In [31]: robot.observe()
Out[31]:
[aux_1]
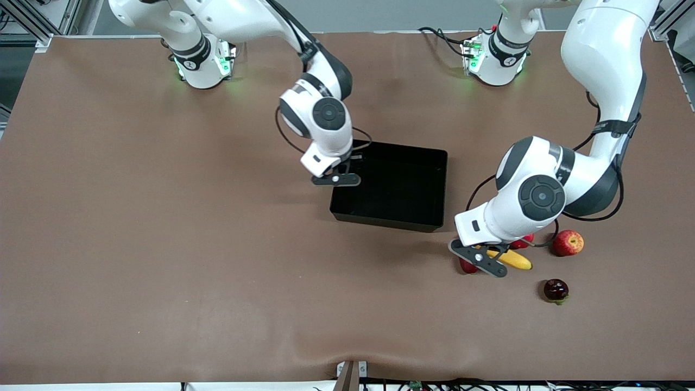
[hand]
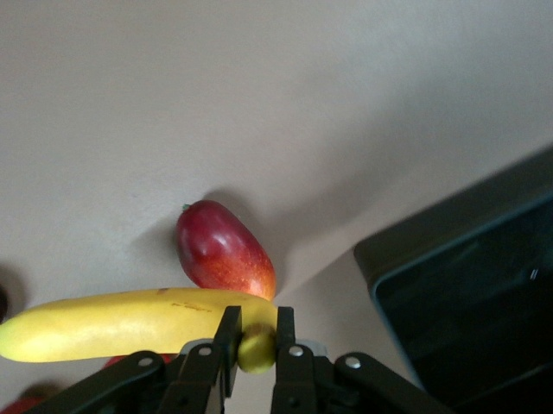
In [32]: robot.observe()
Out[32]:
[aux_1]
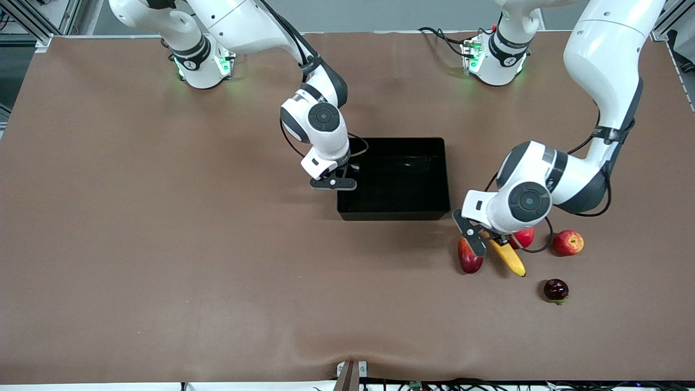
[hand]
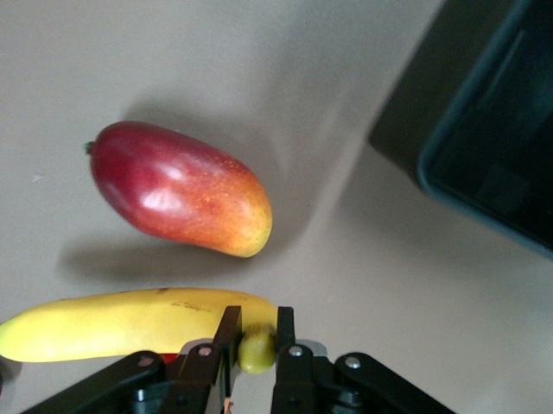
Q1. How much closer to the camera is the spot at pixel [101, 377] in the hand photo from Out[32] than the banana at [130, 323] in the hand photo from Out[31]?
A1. 61 millimeters

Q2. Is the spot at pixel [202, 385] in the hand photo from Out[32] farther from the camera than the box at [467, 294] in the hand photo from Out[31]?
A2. No

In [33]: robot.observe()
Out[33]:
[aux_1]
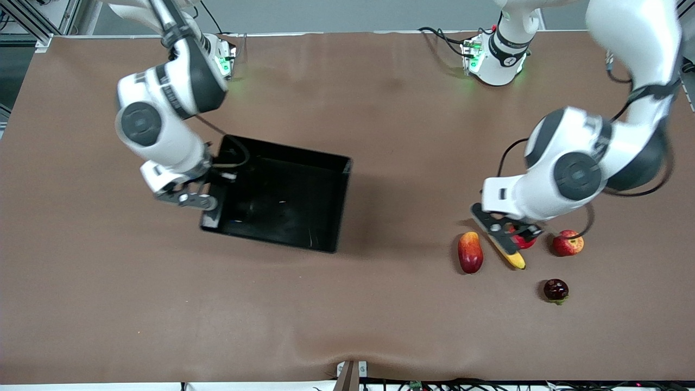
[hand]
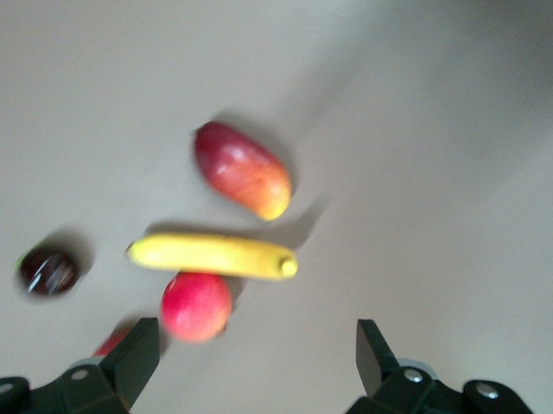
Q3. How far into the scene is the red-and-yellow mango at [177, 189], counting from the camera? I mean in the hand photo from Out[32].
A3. Roughly 187 millimeters

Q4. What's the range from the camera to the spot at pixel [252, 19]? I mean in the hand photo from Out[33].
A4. Roughly 338 millimeters

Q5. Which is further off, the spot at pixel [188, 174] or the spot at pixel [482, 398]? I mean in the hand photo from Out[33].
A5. The spot at pixel [188, 174]

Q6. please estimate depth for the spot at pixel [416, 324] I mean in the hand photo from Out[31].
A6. Roughly 348 millimeters

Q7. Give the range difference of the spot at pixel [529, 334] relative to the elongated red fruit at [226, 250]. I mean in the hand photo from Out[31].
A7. Roughly 75 millimeters

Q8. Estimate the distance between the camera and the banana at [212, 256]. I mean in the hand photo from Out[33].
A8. Roughly 372 millimeters

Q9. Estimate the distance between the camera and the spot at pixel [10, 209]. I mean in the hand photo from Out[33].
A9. Roughly 390 millimeters

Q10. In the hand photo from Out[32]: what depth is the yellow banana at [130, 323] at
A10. Roughly 162 millimeters

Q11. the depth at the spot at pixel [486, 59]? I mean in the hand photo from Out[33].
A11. Roughly 353 millimeters

